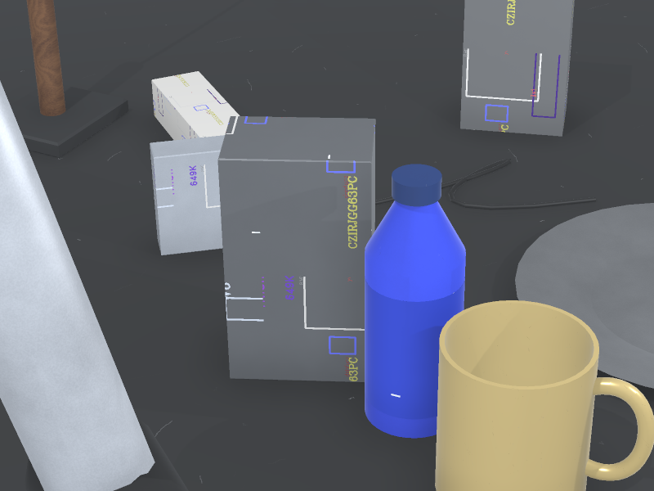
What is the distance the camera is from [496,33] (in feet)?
4.198

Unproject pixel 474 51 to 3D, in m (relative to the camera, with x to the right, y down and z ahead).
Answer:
(0.129, -0.170, 1.292)

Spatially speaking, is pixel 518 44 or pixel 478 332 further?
pixel 518 44

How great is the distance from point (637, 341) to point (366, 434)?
0.702 feet

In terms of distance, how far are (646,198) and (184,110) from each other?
40.1cm

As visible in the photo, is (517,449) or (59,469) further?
(517,449)

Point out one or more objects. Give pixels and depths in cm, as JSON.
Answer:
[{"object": "bottle", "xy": [409, 304], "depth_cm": 89.3}, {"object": "box", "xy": [187, 194], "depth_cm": 112.3}]

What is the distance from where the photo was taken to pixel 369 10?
158.8 cm

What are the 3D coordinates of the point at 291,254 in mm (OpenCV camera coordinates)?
(-23, 6, 950)

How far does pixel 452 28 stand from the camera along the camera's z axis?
5.055 feet

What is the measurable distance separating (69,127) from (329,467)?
51.6 cm

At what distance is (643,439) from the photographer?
0.847 m

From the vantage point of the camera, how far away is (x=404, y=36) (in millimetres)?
1523

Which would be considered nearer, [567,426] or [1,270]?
[1,270]

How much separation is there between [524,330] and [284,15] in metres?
0.763

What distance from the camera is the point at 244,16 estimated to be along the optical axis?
157.6cm

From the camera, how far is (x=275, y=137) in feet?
3.093

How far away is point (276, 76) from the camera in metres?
1.439
